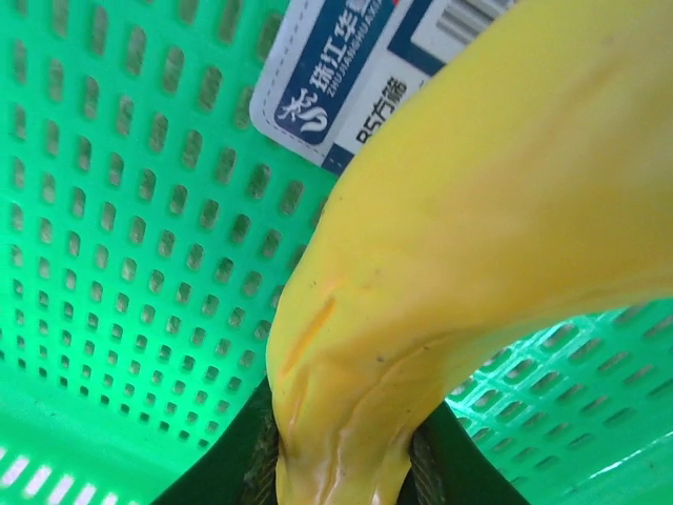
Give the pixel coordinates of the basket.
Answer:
[126, 209]

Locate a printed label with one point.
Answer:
[337,84]

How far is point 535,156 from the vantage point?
56mm

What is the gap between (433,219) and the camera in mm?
59

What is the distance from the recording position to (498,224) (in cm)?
6.1

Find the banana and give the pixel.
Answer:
[472, 209]

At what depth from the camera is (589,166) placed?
2.13 inches

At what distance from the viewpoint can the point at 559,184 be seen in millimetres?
57

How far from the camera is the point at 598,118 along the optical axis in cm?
5.0

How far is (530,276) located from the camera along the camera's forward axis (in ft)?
0.20

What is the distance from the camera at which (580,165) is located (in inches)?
2.14
